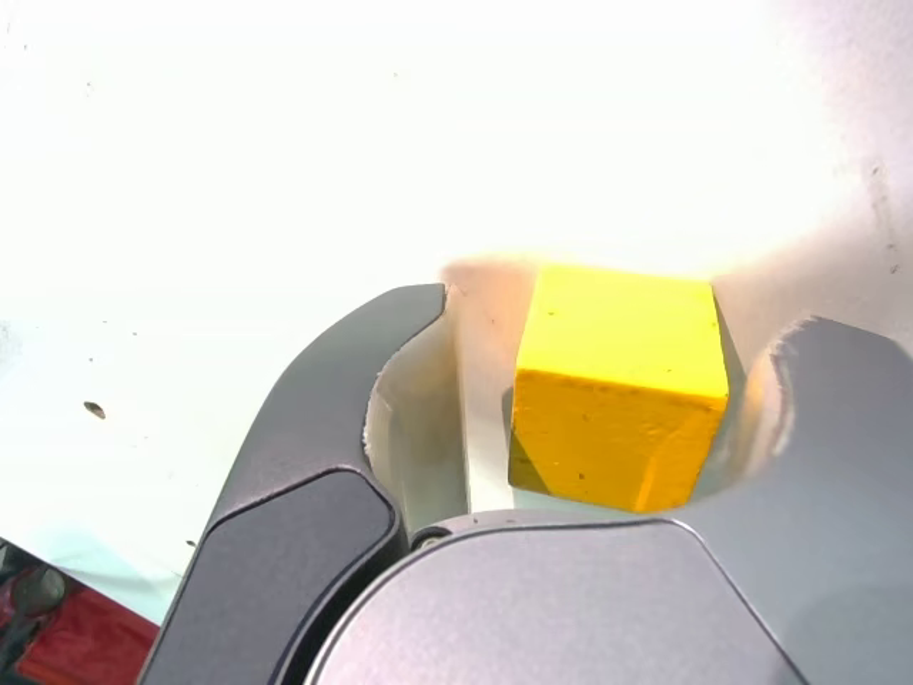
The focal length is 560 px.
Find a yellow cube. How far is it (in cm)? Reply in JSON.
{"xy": [616, 383], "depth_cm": 10.1}
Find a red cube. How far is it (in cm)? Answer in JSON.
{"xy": [64, 641], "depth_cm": 129.7}
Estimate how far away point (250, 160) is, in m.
0.143
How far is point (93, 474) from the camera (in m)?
0.277
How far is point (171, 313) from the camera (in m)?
0.186
